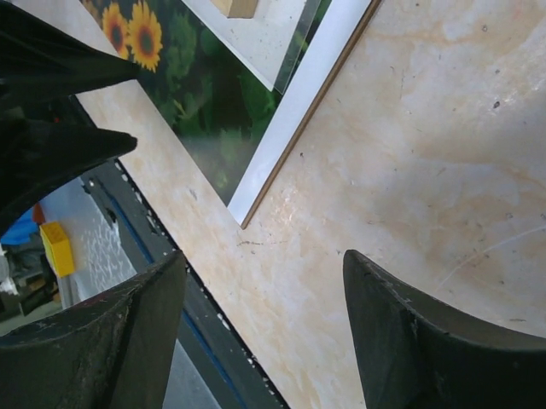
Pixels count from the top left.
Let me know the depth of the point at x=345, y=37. about 150 millimetres
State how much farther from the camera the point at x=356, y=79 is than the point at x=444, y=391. about 90 millimetres
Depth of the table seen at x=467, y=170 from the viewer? about 131 millimetres
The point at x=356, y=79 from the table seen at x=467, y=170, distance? about 58 millimetres
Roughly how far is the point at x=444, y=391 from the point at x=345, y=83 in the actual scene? about 127 millimetres
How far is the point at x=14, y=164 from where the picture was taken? about 244 millimetres
